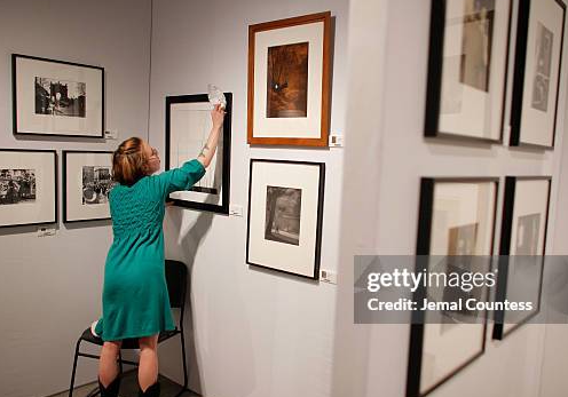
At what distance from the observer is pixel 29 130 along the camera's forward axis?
2886mm

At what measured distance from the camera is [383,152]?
100cm

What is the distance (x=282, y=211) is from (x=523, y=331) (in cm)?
131

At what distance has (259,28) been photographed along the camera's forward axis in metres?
2.69

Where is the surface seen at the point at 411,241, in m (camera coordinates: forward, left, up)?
(1.12, -0.30, -0.10)

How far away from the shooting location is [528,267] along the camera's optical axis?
179cm

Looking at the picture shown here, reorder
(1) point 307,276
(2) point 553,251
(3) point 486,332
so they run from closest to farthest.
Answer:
1. (3) point 486,332
2. (2) point 553,251
3. (1) point 307,276

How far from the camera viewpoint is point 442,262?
3.94ft

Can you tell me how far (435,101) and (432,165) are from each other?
154 mm

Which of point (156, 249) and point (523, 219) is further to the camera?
point (156, 249)

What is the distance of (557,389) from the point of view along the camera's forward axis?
7.14 ft

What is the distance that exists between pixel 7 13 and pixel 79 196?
3.72 feet

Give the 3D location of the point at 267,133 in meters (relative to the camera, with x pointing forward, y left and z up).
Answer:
(2.68, 0.09, 0.36)

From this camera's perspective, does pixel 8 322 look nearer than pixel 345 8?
No

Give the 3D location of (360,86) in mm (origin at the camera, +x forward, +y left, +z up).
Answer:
(1023, -162, 238)

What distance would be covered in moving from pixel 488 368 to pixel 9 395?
2790mm

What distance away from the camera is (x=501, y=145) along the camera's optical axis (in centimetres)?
149

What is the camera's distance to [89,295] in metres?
3.30

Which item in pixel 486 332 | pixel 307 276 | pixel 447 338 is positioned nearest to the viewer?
pixel 447 338

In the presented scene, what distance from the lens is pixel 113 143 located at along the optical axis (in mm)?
3336

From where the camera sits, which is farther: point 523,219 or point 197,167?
point 197,167

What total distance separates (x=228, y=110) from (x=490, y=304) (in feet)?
6.28

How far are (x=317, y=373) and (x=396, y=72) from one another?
1954 millimetres
